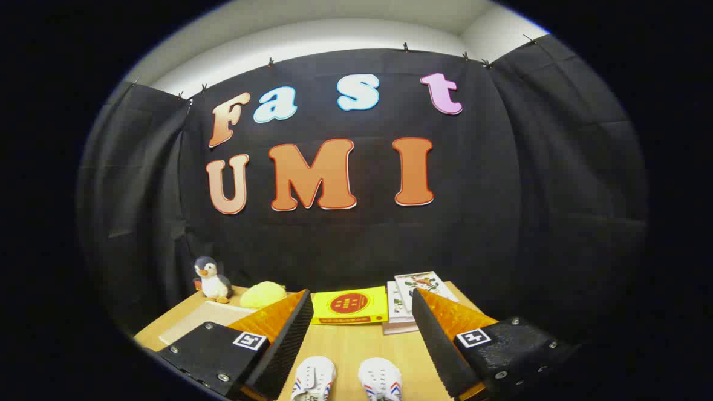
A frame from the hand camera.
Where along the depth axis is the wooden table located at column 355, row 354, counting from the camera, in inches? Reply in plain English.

Relative to the camera, the wooden table located at column 355, row 354 sits at a depth of 13.4 in.

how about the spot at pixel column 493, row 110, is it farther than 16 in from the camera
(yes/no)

Yes.

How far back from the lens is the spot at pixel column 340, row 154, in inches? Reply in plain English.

The image puts the spot at pixel column 340, row 154 at a depth of 30.1 in.

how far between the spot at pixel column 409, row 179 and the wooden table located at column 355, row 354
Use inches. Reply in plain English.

The distance of the spot at pixel column 409, row 179 from the wooden table located at column 355, row 354 is about 27.9 in.

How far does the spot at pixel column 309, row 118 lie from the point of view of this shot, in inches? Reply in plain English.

The distance from the camera to the spot at pixel column 309, row 118 is 30.7 in.

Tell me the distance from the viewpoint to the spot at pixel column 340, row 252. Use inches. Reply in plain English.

From where the picture was taken, the spot at pixel column 340, row 252 is about 31.0 in away.

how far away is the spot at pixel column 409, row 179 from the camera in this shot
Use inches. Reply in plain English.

The distance from the camera to the spot at pixel column 409, row 179 is 30.1 in.

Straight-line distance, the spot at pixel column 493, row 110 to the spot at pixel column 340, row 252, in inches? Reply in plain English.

In the real scene, the spot at pixel column 493, row 110 and the spot at pixel column 340, row 252 are separated by 41.2 in, point to point.

